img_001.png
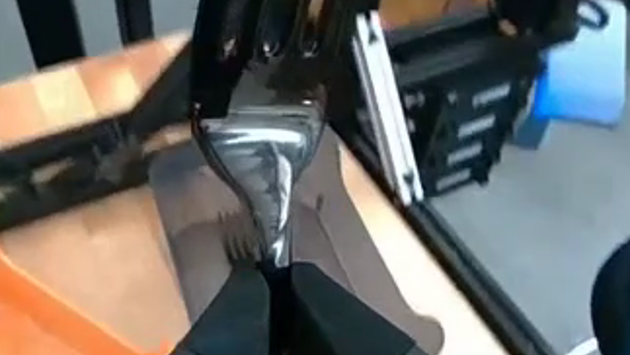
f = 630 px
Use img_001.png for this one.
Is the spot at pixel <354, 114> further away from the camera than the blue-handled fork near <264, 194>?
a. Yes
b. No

a

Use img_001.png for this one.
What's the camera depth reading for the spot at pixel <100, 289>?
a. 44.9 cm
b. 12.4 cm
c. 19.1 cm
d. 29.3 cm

a

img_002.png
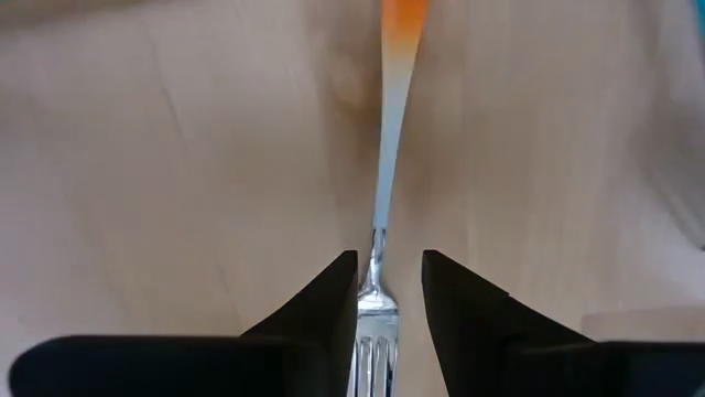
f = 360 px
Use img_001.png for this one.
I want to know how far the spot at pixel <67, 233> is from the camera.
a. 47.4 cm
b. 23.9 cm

a

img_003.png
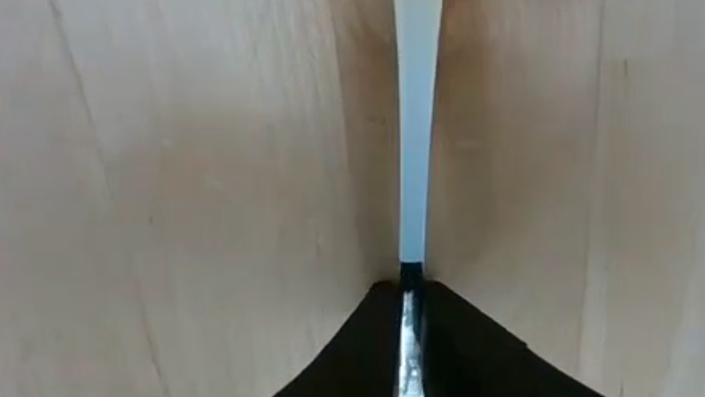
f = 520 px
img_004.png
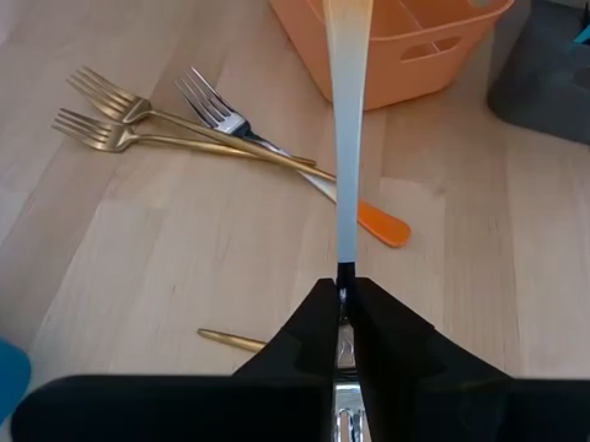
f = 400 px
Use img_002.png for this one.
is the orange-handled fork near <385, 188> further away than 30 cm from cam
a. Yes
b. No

b

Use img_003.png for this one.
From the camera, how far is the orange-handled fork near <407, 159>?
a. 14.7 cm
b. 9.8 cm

b

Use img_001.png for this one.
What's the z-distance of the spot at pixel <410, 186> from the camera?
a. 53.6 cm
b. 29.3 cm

a

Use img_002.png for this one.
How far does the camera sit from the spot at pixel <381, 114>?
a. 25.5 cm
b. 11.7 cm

b

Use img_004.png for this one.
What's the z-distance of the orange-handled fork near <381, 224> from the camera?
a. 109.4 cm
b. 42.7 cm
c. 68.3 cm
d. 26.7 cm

d

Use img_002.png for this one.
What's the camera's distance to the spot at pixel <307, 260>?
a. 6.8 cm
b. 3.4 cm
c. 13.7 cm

c

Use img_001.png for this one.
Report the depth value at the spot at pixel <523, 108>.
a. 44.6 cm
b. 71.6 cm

b

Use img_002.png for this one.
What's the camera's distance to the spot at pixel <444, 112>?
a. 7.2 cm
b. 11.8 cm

b

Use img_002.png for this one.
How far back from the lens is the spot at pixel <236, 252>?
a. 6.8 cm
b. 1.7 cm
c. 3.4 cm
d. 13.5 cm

d

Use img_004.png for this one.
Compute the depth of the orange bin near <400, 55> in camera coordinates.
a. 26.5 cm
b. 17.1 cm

a

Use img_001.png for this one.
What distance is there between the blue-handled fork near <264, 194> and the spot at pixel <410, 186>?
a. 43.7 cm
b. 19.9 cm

a

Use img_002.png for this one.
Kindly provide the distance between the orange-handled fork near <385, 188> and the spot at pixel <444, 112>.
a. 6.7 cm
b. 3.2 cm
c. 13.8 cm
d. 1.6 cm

b

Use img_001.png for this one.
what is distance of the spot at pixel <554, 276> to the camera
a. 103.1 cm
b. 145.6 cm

b

